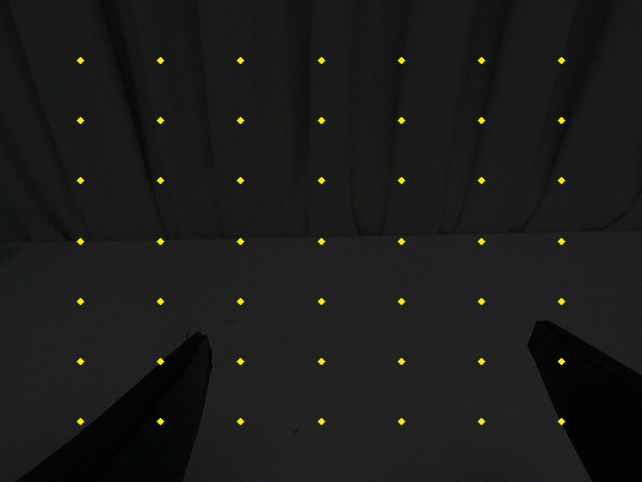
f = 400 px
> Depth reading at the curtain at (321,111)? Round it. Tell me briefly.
Depth: 52 centimetres.
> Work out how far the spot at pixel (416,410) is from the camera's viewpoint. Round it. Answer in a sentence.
That's 38 centimetres.
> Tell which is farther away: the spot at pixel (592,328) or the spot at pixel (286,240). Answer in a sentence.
The spot at pixel (286,240) is the farther one.
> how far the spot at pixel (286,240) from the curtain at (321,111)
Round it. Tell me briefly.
Roughly 24 centimetres in a straight line.
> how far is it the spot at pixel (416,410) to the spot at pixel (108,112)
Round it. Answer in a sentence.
The distance is about 52 centimetres.
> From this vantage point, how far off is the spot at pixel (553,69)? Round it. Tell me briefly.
49 centimetres or so.
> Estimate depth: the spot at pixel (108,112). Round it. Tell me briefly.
Around 52 centimetres.
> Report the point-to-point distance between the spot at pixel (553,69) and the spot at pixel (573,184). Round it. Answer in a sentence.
That's roughly 18 centimetres.
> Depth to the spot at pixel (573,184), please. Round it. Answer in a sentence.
It's about 59 centimetres away.
